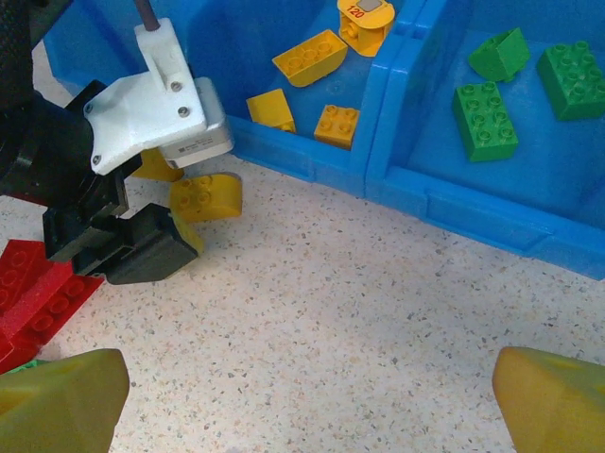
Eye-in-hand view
Taking the green brick at 486,127 as the fixed target, in which direction, right or left, must the yellow-orange lego at 337,125 travel within the frame? Right.
Which side is the green brick at 486,127 on compared to the yellow brick at 318,57 in the image, right or left? Right.
To reach the yellow-orange lego at 337,125, which vertical direction in the picture must the yellow brick at 318,57 travel? Down.
vertically in the picture, does the yellow brick at 318,57 go down or up to reach the green brick at 486,127? Down.
